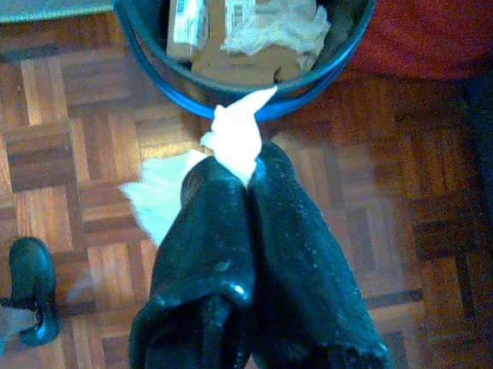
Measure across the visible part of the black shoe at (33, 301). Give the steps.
Physical size ≈ 18.9 cm
Edges: (28, 237), (37, 345)
Size in pixels = √((37 − 28)² + (345 − 237)²) = 108 px
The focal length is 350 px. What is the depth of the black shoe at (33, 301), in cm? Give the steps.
Distance = focal length × physical size / size in pixels = 350 × 18.9 / 108 = 61.2 cm
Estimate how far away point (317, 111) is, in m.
0.665
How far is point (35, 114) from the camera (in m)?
0.665
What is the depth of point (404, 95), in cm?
67.0
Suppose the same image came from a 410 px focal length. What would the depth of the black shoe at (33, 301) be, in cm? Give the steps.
Distance = focal length × physical size / size in pixels = 410 × 18.9 / 108 = 71.7 cm
